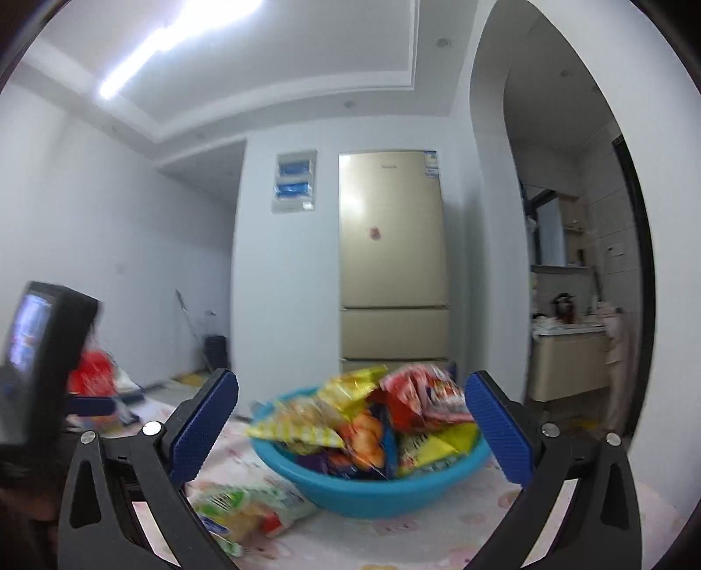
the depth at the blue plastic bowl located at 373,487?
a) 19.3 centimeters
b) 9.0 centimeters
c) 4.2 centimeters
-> a
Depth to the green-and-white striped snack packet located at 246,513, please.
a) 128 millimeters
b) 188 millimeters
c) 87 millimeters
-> b
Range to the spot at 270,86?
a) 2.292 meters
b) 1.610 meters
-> b
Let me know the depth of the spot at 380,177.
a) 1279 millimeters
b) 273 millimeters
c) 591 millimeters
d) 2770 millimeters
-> a
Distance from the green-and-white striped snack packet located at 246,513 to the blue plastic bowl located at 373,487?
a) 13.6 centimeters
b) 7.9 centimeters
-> a
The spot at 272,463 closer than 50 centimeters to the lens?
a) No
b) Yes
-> b
